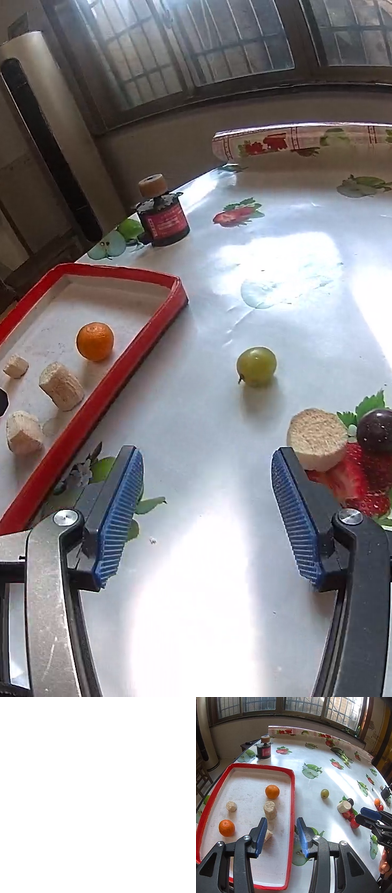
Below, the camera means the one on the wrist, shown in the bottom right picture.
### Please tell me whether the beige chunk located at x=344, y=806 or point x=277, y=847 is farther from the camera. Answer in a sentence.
When the beige chunk located at x=344, y=806 and point x=277, y=847 are compared by camera distance, the farther is the beige chunk located at x=344, y=806.

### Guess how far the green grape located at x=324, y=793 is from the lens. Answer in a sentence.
The camera sees the green grape located at x=324, y=793 at a depth of 25.4 cm.

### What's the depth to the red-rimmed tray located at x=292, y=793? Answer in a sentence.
The depth of the red-rimmed tray located at x=292, y=793 is 23.0 cm.

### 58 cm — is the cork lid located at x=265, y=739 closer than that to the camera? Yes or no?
yes

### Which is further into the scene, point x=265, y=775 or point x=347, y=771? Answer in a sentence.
Given point x=265, y=775 and point x=347, y=771, the farther one from the lens is point x=347, y=771.

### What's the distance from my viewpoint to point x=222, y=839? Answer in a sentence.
Point x=222, y=839 is at a depth of 14.0 cm.

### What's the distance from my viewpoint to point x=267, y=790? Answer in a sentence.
The depth of point x=267, y=790 is 21.2 cm.

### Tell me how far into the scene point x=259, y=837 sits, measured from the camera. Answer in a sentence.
Point x=259, y=837 appears at a camera distance of 7.7 cm.

